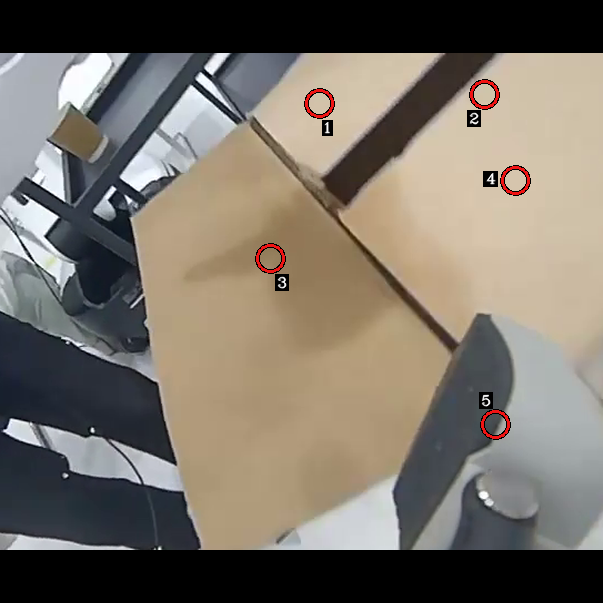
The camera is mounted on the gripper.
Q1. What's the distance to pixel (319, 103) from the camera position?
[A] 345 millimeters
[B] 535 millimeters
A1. A

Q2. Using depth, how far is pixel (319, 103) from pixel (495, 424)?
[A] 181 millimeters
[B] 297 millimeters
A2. B

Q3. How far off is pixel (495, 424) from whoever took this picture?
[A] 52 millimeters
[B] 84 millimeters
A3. B

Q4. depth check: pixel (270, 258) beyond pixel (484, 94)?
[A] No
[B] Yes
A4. B

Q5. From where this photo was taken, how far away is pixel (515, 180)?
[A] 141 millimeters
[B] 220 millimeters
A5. B

